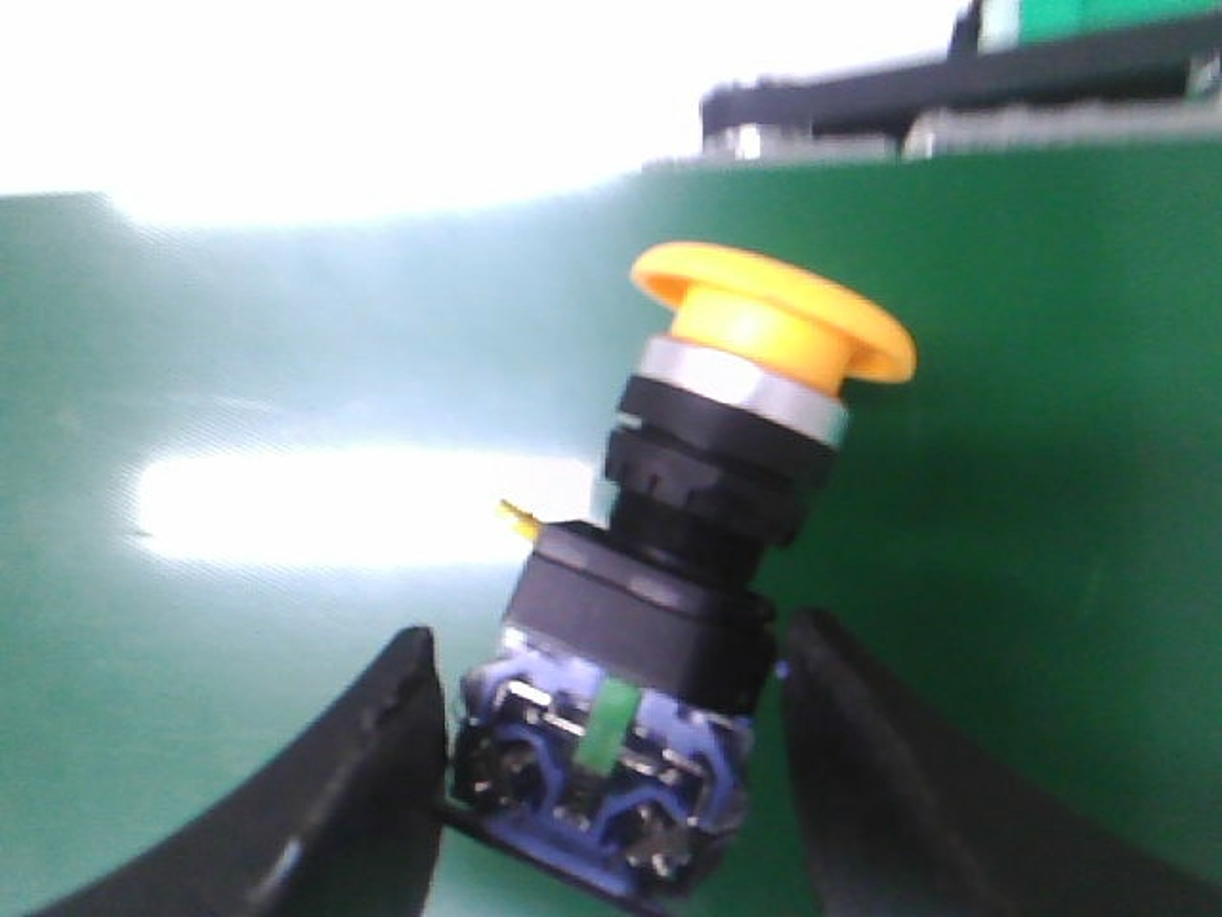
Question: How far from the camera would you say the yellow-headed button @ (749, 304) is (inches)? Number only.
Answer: 4.4

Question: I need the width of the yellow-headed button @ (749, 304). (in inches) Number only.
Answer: 0.5

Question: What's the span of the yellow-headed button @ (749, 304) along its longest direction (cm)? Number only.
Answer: 3.8

